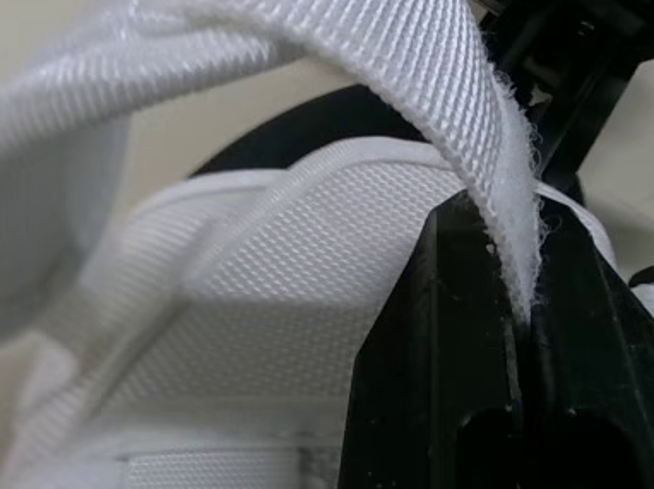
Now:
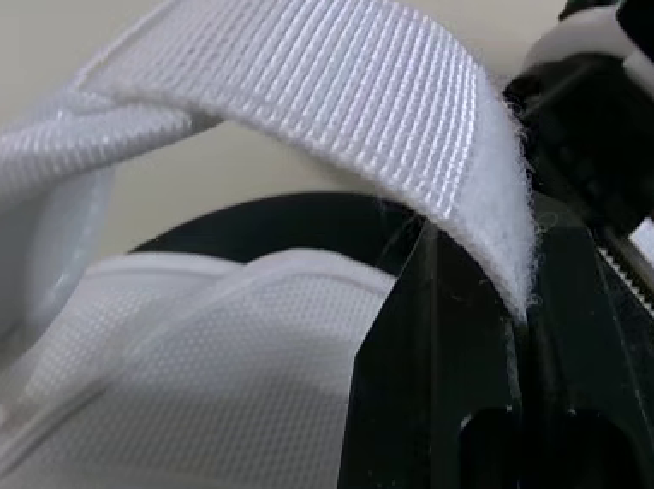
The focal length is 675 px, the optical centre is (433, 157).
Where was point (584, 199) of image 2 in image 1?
[639, 8]
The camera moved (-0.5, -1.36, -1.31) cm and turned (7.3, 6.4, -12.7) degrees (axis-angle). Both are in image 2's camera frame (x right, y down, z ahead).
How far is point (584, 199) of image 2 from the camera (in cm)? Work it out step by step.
Same point in image 1: (639, 8)
Lens distortion: small
Without the rotation = (639, 8) rotated by (-7.3, -6.4, 12.7) degrees = (574, 137)
Parallax in y = 137 − 199 = -62 px
Pixels from centre = 137 − 157 = -20 px
Depth = (focal length × move down − pixels from centre × move ahead) / parallax = (675 × (-1.36) − (-20) × (-1.31)) / (-62) = (-918 − 26.2) / (-62) = -944.2 / (-62) = 15.2 cm
